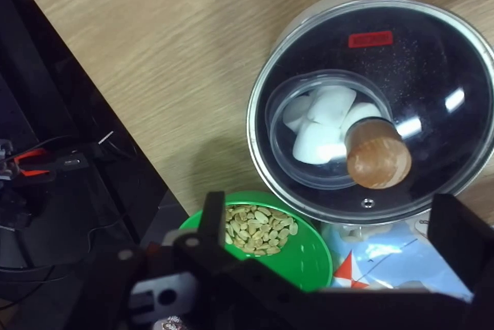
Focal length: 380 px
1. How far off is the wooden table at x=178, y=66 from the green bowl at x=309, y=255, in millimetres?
218 mm
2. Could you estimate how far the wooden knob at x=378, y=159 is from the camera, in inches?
8.0 in
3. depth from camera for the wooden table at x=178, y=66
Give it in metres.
0.337 m
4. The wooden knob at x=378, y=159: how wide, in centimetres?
3.2 cm
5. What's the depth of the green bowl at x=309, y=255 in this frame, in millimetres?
371 mm
